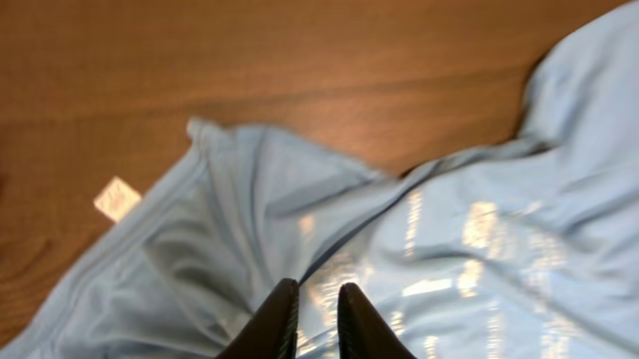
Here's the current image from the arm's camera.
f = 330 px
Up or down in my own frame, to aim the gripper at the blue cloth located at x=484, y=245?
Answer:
Down
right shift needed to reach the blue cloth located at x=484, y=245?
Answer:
Yes
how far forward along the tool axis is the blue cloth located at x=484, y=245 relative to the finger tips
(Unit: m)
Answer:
~0.16 m
